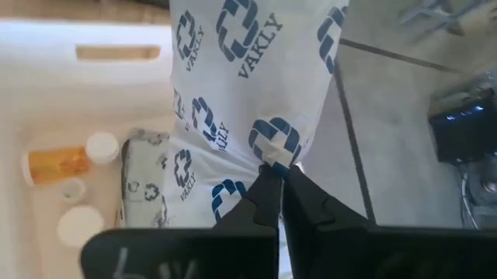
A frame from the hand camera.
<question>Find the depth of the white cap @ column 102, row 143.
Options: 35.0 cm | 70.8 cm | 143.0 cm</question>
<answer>35.0 cm</answer>
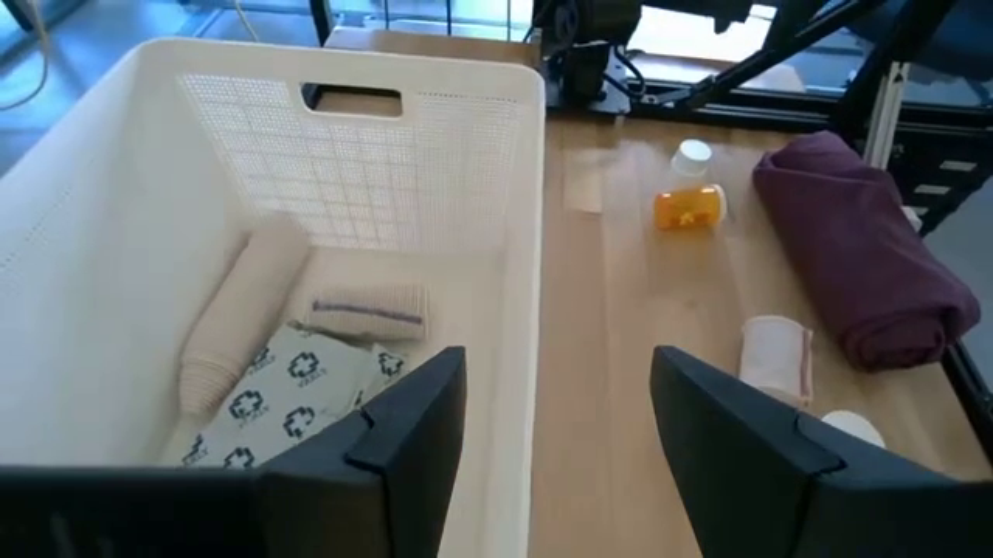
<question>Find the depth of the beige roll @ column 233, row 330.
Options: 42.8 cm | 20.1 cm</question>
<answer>42.8 cm</answer>
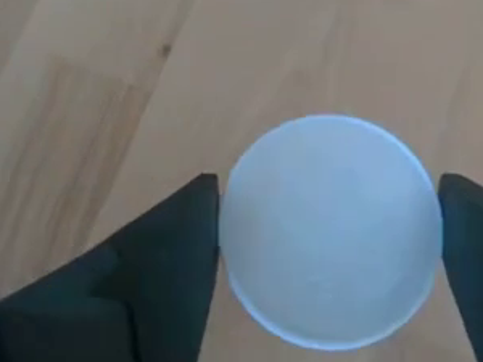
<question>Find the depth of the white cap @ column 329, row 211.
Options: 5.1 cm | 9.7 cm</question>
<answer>9.7 cm</answer>
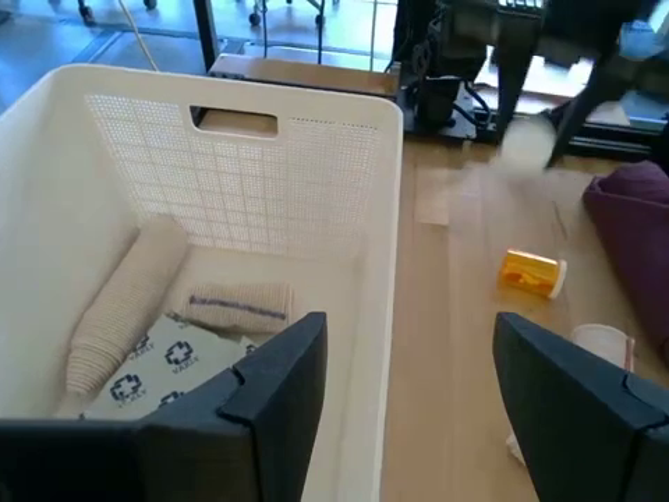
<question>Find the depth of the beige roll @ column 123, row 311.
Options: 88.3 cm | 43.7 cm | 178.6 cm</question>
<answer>43.7 cm</answer>
